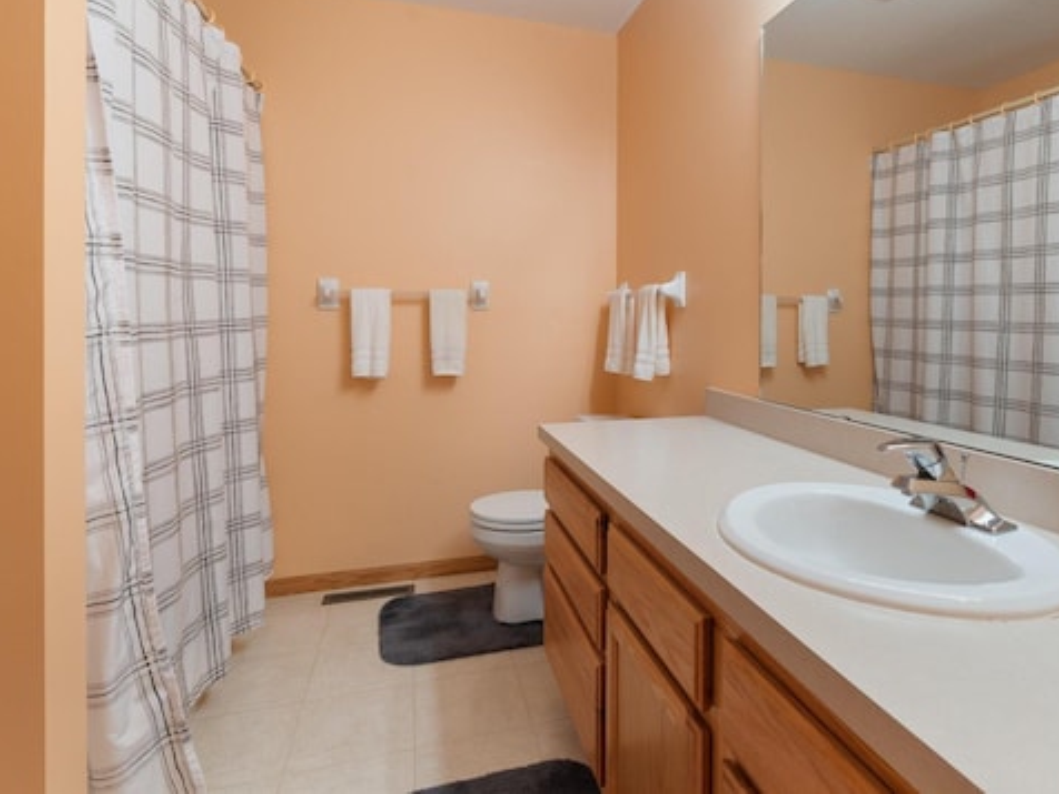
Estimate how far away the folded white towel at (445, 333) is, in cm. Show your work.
Edge pixels: (448, 288), (448, 377)
Actual size ≈ 37.1 cm
Size in the image = 377 − 288 = 89 px
Focal length ≈ 580 px
Distance from the camera = focal length × actual size ÷ size in the image = 580 × 37.1 ÷ 89 = 241.8 cm
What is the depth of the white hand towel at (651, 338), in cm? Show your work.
Edge pixels: (650, 285), (650, 381)
Actual size ≈ 34.8 cm
Size in the image = 381 − 285 = 96 px
Distance from the camera = focal length × actual size ÷ size in the image = 580 × 34.8 ÷ 96 = 210.2 cm
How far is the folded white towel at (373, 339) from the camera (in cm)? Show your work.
Edge pixels: (370, 287), (370, 380)
Actual size ≈ 36.9 cm
Size in the image = 380 − 287 = 93 px
Distance from the camera = focal length × actual size ÷ size in the image = 580 × 36.9 ÷ 93 = 230.1 cm
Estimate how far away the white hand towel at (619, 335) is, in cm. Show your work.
Edge pixels: (622, 284), (617, 374)
Actual size ≈ 36.2 cm
Size in the image = √((622 − 617)² + (374 − 284)²) = 90 px
Distance from the camera = focal length × actual size ÷ size in the image = 580 × 36.2 ÷ 90 = 233.3 cm
